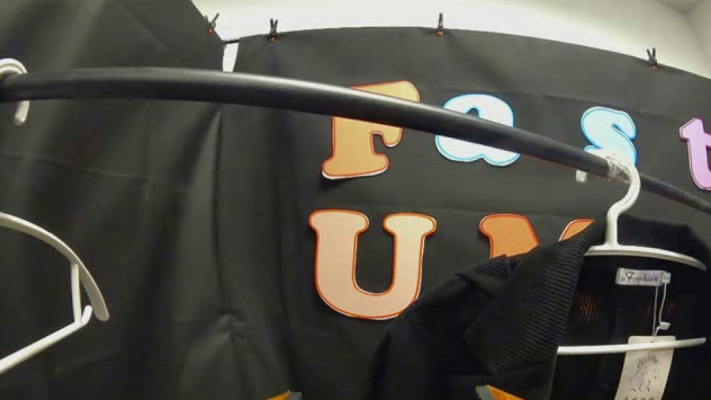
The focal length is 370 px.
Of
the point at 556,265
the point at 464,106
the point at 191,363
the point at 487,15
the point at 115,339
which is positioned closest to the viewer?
the point at 556,265

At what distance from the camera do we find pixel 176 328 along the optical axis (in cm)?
72.5

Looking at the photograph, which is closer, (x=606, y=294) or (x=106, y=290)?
(x=606, y=294)

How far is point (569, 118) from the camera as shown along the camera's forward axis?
858 mm

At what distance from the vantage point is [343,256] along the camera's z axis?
0.870 metres

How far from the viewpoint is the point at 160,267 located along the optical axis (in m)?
0.721

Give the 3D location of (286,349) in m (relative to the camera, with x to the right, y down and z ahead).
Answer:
(-0.196, 0.454, 0.884)

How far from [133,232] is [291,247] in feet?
1.336

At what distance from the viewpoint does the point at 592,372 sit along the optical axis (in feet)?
0.730

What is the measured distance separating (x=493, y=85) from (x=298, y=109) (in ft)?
2.973

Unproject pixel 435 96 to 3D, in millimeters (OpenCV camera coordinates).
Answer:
(212, -324, 927)

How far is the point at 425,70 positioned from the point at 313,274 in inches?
27.92

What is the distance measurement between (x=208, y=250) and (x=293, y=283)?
241 mm

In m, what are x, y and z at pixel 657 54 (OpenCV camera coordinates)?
(1.099, -0.670, 0.883)

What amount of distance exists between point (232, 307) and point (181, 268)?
0.181m

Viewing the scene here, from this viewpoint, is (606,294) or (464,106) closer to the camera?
(606,294)

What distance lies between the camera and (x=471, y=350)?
0.803ft

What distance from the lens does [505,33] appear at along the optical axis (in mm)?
1039

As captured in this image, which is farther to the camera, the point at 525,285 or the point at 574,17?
the point at 574,17

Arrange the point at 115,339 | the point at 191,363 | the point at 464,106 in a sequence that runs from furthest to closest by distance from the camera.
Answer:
the point at 464,106 → the point at 191,363 → the point at 115,339

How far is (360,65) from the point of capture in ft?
3.290

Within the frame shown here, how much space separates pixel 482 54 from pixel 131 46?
3.050ft

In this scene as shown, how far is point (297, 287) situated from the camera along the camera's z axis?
0.895 m
